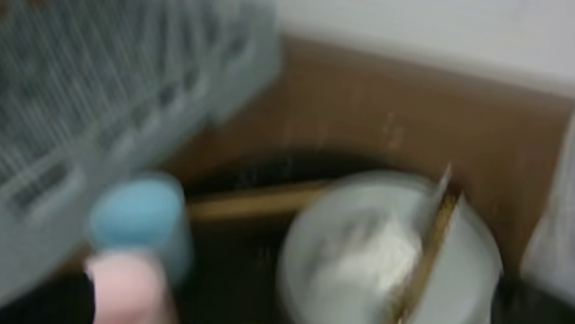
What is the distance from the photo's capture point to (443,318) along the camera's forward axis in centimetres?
36.2

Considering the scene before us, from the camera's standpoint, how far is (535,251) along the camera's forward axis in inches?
15.90

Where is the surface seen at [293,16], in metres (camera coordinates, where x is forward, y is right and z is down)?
(0.711, 0.011, -0.254)

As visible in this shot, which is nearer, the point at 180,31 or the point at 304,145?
the point at 304,145

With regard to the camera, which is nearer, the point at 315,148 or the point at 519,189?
the point at 519,189

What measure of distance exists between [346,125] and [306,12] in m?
0.243

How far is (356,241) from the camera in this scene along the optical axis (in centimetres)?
42.5

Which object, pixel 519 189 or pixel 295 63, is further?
pixel 295 63

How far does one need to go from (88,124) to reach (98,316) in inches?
12.68

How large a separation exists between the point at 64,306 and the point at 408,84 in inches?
24.17

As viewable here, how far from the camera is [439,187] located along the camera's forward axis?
47.9 cm

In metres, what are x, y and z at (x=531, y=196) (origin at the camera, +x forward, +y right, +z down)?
(0.460, 0.271, 0.037)

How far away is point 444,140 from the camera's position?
53.6 centimetres

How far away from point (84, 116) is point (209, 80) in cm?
19.2

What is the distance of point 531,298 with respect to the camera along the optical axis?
0.081 metres

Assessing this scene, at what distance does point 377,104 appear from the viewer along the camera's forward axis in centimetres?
60.1

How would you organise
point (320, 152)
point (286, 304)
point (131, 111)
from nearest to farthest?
point (286, 304), point (131, 111), point (320, 152)

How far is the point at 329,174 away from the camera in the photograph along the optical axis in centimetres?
48.8

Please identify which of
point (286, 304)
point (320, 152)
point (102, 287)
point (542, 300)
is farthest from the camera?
point (320, 152)

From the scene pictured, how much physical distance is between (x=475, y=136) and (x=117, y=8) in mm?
668

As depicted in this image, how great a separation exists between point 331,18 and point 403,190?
14.04 inches

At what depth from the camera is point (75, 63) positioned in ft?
2.190

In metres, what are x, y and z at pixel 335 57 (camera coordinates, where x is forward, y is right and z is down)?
(0.707, 0.082, -0.181)
